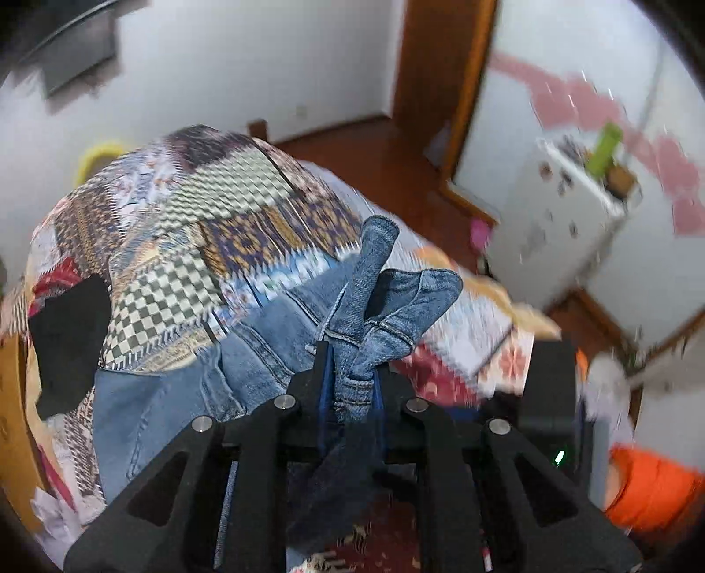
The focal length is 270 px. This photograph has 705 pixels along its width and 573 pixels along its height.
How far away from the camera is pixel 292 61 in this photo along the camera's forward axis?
118.3 centimetres

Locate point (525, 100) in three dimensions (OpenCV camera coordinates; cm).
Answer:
(71.7, -76.8, 75.6)

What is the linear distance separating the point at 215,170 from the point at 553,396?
0.619m

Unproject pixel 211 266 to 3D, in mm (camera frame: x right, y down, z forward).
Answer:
(-199, -26, 342)

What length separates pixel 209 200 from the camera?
42.0 centimetres

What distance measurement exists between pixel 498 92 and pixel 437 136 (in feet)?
2.243

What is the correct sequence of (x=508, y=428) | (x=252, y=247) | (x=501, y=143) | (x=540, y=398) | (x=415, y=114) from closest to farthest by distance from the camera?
(x=508, y=428), (x=540, y=398), (x=252, y=247), (x=501, y=143), (x=415, y=114)

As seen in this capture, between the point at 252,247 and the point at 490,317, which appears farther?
the point at 252,247

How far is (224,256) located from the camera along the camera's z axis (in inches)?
14.20

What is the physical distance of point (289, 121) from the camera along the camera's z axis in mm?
1520

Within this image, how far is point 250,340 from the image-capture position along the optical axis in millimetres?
227

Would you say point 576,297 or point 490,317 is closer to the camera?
point 490,317

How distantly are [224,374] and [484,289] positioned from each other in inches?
13.47

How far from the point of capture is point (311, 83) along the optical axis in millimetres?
1396

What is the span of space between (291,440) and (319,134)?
6.734ft

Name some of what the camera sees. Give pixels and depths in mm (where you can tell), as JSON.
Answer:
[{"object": "wooden floor", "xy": [383, 154], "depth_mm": 1635}, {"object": "black cloth", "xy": [66, 339]}, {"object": "patchwork bedspread", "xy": [176, 246], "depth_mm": 331}, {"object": "white fridge", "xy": [568, 220], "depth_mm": 607}, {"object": "pants", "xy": [375, 282]}, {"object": "orange sleeve", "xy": [651, 489]}]

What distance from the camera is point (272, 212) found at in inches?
17.81

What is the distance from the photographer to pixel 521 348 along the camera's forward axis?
29.4cm
